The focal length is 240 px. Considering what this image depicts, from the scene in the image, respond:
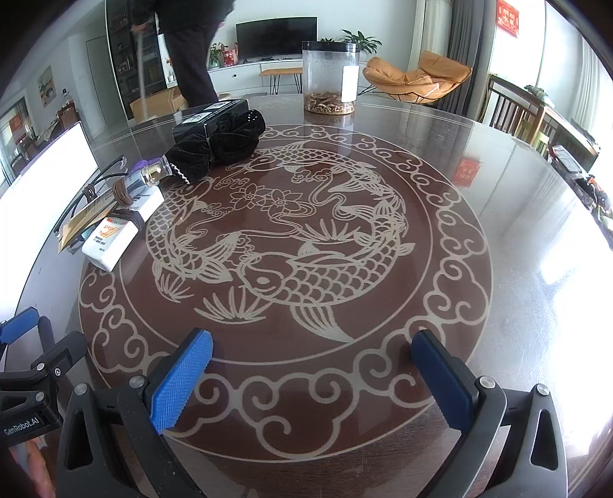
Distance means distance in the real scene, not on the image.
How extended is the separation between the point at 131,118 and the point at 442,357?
3644mm

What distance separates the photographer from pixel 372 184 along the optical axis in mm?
191

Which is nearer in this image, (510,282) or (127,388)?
(127,388)

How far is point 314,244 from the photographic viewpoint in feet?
0.494

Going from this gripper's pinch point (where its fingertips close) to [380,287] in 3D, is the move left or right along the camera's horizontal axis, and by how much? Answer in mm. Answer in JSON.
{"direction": "right", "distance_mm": 40}

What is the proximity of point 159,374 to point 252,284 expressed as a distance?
7.6cm

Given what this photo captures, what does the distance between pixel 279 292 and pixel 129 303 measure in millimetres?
104

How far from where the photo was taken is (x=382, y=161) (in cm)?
21.6

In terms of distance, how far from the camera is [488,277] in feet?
0.442

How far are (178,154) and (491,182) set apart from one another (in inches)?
13.32

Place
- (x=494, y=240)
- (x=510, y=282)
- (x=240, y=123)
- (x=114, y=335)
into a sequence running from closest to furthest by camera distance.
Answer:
1. (x=114, y=335)
2. (x=510, y=282)
3. (x=494, y=240)
4. (x=240, y=123)

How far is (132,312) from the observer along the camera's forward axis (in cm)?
11.9

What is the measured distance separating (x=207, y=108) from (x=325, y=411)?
0.356 meters

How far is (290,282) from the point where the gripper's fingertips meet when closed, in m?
0.029

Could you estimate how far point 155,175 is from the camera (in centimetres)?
15.8

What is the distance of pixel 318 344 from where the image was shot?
113 mm

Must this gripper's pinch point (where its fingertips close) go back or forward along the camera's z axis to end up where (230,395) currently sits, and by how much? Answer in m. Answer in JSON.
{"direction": "back", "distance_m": 0.033}

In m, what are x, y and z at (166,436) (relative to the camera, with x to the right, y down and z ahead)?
(-0.073, 0.088, 0.079)

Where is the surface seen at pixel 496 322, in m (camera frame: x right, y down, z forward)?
(0.121, 0.038, 0.114)

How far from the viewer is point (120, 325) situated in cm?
11.3

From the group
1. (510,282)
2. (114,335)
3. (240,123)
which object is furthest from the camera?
(240,123)

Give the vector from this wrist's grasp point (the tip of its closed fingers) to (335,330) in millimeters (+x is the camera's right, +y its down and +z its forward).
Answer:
(12, -2, -12)

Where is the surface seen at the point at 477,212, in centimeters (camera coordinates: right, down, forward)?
(15.5, -4.8, 17.6)

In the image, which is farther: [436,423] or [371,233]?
[371,233]

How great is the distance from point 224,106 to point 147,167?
163mm

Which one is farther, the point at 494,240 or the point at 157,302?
the point at 494,240

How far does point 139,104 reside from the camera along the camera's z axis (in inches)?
66.97
